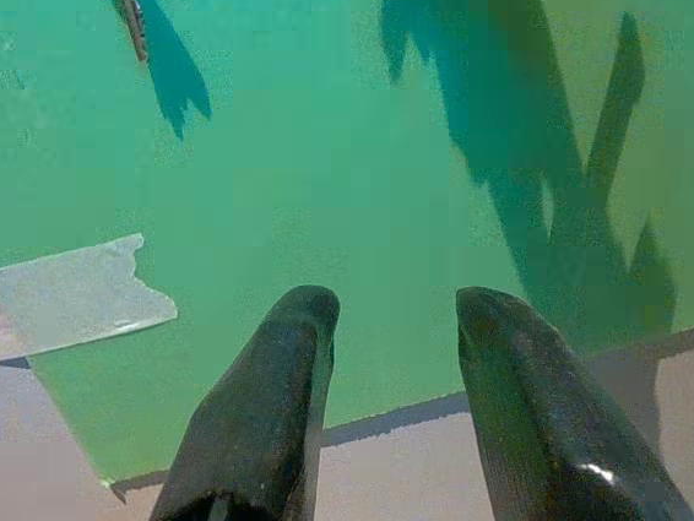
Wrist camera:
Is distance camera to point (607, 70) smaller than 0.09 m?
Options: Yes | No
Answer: No
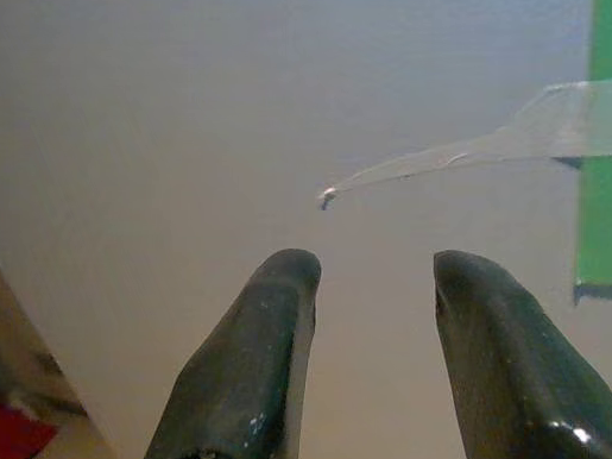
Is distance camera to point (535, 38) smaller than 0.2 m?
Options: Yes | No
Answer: No
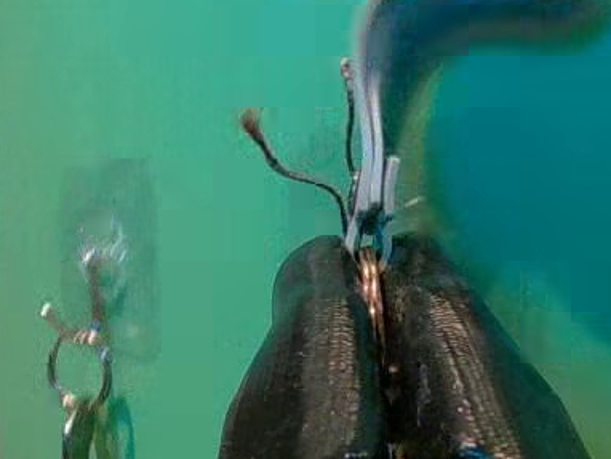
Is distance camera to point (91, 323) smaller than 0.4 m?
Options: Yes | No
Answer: Yes
